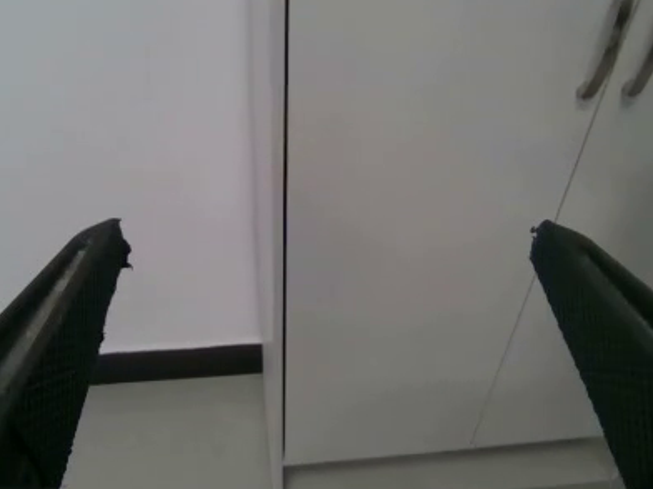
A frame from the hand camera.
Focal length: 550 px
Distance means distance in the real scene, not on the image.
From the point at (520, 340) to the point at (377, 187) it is 10.2 inches.
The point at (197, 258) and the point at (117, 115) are 8.6 inches apart.
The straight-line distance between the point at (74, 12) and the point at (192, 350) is 19.2 inches.
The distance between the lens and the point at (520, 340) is 22.2 inches.
